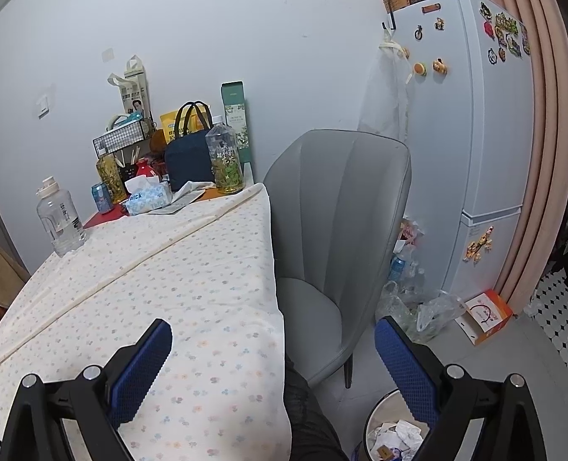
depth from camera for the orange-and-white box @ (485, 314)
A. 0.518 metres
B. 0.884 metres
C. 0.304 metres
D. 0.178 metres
B. 0.884 metres
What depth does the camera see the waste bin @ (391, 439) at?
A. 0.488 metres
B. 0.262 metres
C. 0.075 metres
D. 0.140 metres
A. 0.488 metres
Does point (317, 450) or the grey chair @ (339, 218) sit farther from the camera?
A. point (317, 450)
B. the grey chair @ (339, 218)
B. the grey chair @ (339, 218)
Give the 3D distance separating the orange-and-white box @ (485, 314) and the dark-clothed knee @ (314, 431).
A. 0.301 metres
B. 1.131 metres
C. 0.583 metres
B. 1.131 metres
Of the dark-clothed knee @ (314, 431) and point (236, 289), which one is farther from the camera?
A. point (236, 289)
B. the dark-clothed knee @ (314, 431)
A. point (236, 289)
